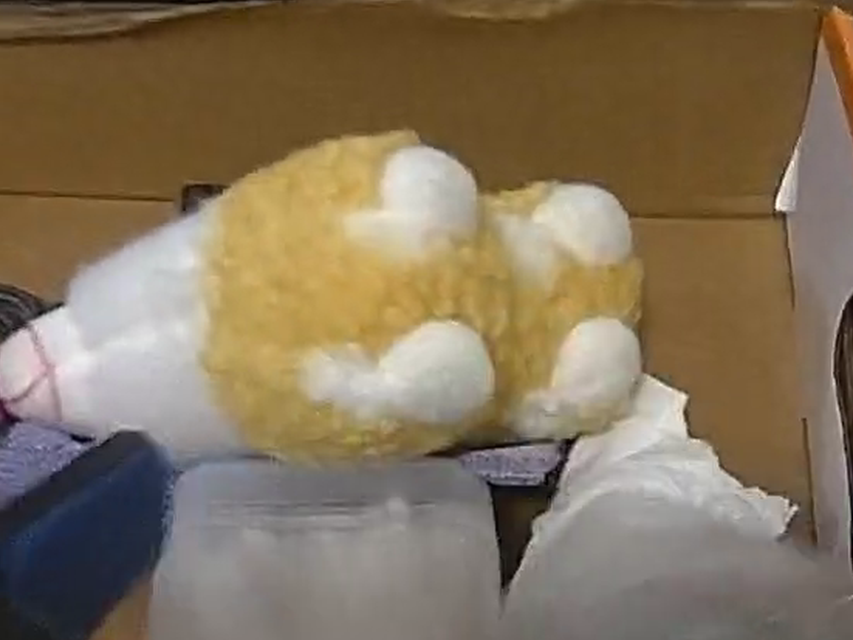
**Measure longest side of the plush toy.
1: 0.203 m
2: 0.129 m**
2

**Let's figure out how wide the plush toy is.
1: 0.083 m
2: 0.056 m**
2

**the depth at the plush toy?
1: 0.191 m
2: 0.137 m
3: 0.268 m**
1

